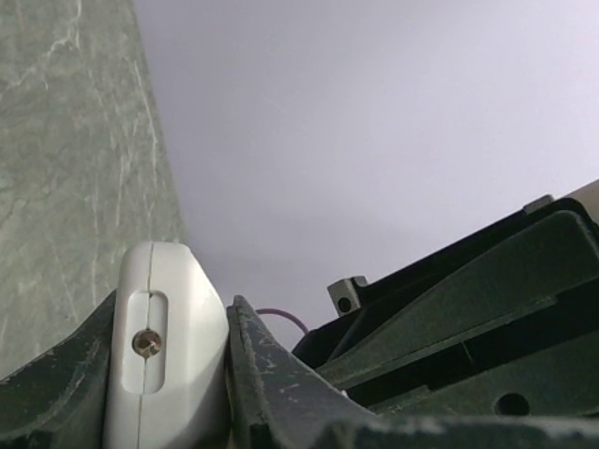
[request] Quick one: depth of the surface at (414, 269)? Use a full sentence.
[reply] The surface at (414, 269) appears at a camera distance of 22.4 cm.
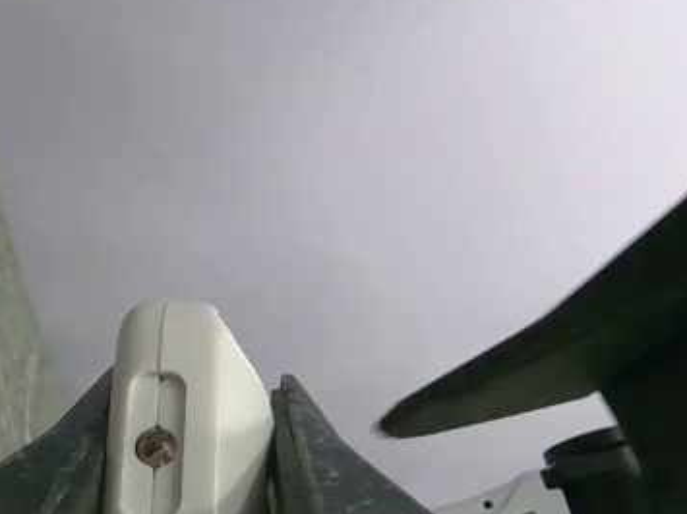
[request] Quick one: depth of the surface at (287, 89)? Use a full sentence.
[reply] The surface at (287, 89) appears at a camera distance of 73.9 cm.
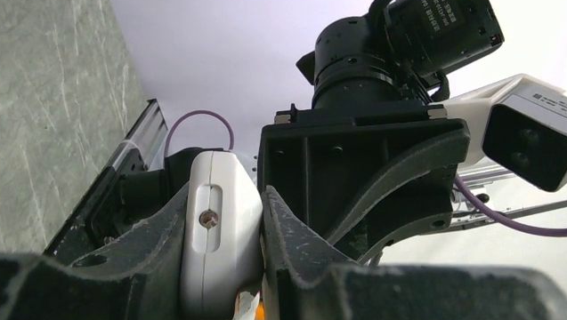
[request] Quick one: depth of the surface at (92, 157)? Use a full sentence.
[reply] The surface at (92, 157) appears at a camera distance of 46.0 cm.
